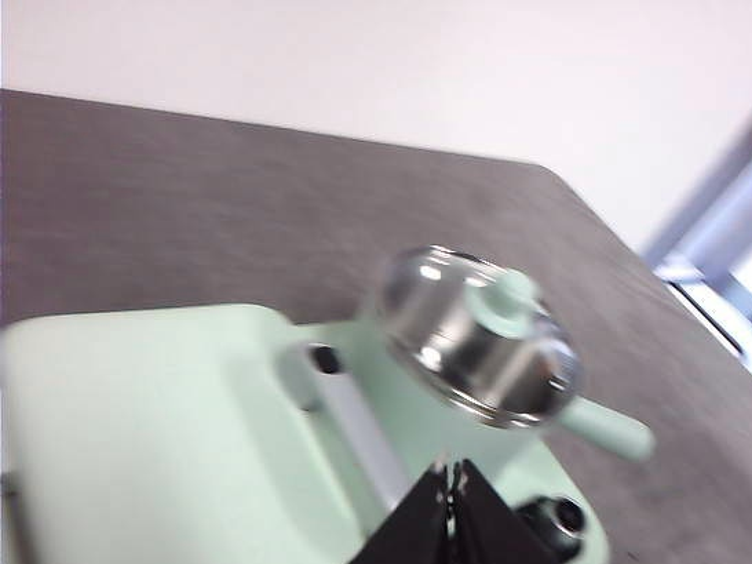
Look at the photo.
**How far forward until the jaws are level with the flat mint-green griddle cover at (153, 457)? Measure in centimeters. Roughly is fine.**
16 centimeters or so.

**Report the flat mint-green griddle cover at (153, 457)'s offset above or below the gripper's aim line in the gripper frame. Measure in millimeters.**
Move the gripper 95 millimeters down.

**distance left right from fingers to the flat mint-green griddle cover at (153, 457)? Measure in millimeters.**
I'd say 147 millimeters left.

